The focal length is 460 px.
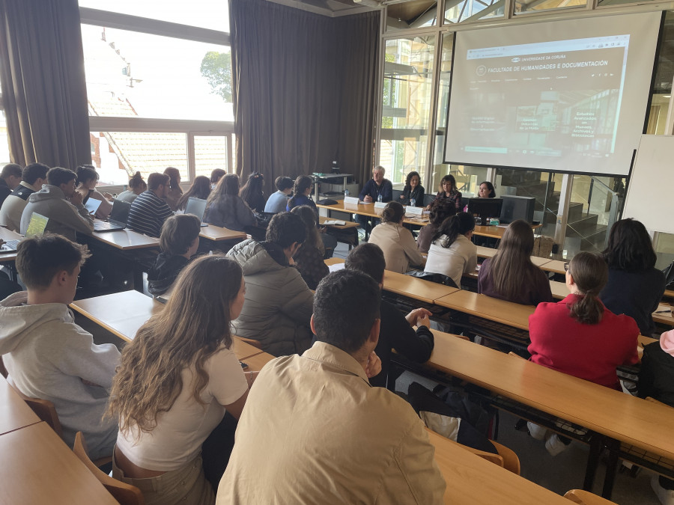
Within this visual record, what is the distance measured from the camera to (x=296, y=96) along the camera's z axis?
8789mm

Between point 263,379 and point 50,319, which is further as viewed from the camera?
point 50,319

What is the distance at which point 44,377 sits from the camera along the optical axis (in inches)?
65.7

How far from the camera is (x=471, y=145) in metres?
7.50

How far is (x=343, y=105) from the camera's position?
9.34 meters

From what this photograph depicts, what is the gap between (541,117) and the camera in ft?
21.9

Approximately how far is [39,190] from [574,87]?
667 cm

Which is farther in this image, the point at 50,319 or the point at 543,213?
the point at 543,213

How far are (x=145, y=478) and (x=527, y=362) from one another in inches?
68.3

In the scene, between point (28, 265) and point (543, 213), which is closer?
point (28, 265)

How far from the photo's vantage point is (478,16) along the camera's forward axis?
23.4 feet

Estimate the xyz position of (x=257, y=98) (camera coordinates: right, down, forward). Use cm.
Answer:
(-142, -277, 824)

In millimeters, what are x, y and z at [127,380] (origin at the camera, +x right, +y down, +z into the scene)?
(-641, 392, 1408)

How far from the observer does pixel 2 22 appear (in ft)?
18.4

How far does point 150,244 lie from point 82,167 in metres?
1.85

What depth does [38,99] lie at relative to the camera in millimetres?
5969

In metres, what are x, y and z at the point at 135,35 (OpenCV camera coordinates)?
(-3.04, -3.29, 6.96)

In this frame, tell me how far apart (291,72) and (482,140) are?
3757 millimetres

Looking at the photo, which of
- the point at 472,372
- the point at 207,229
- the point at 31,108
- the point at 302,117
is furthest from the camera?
the point at 302,117

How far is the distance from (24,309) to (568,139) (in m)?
6.77

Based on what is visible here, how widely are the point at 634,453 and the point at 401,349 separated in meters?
1.01

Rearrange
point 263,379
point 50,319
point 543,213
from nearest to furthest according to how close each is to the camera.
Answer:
point 263,379
point 50,319
point 543,213

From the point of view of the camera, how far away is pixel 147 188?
4.88 m
